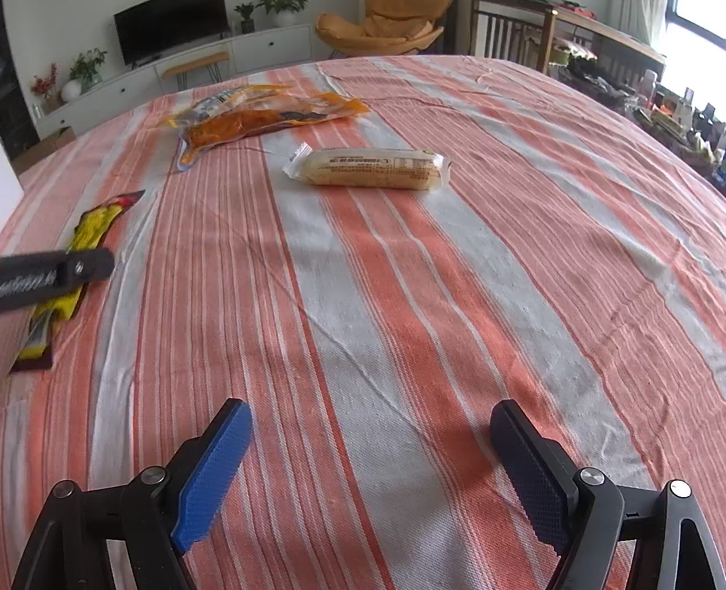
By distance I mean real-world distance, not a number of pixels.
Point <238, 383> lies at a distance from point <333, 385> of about four centimetres.
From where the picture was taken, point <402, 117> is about twenty-nine centimetres away.
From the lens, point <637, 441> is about ten centimetres away.
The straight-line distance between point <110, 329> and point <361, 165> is seventeen centimetres.
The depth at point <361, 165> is twenty centimetres.
